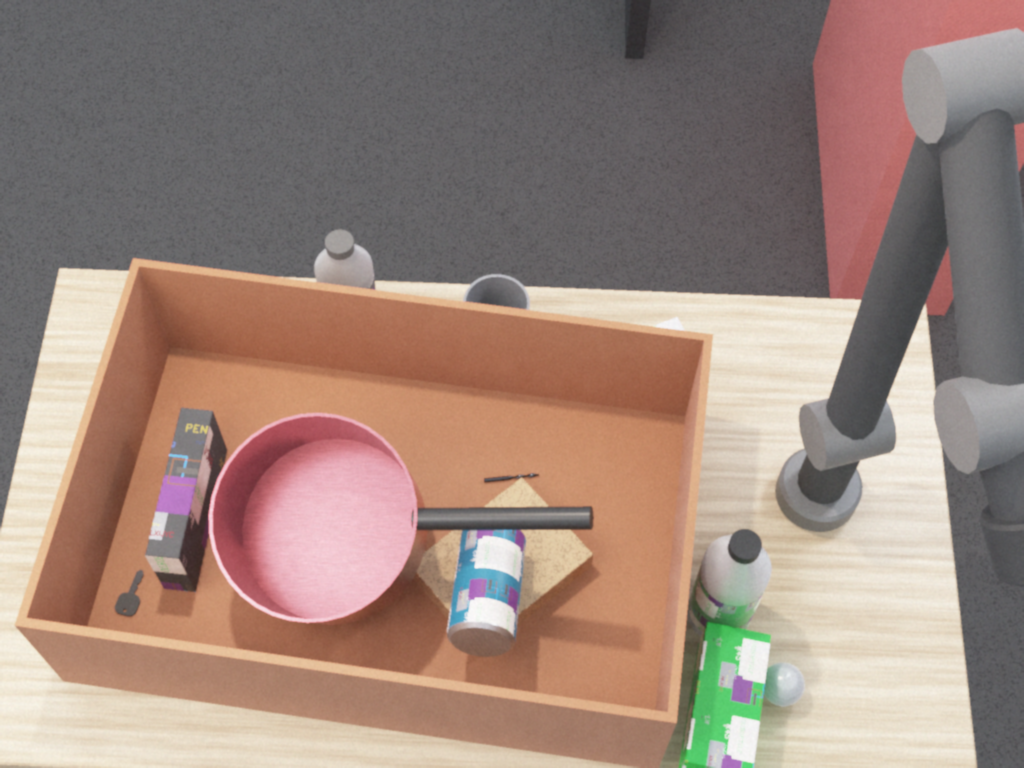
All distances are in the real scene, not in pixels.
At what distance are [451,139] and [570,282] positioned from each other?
395mm

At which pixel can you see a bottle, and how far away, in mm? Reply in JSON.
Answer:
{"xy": [729, 582], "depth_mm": 1372}

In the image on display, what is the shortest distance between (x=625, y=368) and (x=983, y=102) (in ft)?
1.98

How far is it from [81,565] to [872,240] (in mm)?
1493

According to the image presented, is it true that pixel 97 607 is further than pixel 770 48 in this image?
No

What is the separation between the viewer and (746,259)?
2.70 metres

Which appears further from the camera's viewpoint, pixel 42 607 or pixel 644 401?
pixel 644 401

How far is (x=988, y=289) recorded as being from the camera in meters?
1.01

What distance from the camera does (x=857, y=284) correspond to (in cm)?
256.8

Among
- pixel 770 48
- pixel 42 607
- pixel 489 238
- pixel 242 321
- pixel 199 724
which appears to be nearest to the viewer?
pixel 42 607

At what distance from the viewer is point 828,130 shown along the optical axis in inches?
107.85

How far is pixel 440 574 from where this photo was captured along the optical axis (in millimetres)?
1488

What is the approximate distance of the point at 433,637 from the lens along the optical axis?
1.49m

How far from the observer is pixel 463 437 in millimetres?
1601

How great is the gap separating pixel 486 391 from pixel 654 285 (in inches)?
43.39

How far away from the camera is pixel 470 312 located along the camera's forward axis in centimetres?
148.8

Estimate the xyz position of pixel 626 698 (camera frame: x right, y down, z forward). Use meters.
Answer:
(0.115, 0.315, 1.464)

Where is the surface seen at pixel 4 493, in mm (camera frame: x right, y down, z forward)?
(-855, 185, 2466)

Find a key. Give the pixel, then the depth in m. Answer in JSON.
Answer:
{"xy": [130, 598], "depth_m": 1.506}
